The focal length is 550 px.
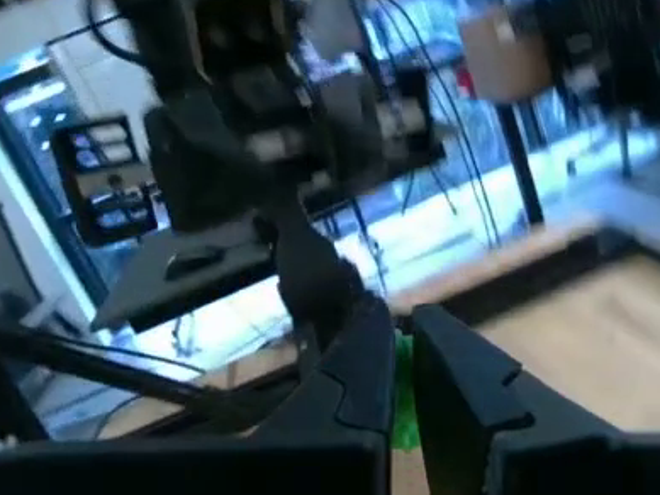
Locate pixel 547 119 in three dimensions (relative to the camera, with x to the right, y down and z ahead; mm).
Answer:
(1421, -839, 3494)

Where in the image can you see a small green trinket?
(404,402)

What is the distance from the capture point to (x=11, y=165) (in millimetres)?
3165

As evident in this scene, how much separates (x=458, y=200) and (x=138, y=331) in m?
2.678

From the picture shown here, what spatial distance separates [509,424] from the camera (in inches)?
2.36

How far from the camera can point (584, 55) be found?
6.900ft

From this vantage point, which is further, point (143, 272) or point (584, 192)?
point (584, 192)

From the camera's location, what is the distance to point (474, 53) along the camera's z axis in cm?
233.4

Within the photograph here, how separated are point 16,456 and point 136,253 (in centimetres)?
145.9

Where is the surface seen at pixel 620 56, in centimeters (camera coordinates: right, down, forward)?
(117.3, -77.2, 212.6)

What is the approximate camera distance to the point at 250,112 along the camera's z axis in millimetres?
270

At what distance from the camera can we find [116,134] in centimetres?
25.1

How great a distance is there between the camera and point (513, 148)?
8.571 feet

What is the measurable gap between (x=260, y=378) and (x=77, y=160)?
0.504 m

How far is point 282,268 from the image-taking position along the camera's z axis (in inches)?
23.79

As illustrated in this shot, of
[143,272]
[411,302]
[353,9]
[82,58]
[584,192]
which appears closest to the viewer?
[411,302]

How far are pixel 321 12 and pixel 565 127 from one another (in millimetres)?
2883

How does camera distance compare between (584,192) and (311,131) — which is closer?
(311,131)
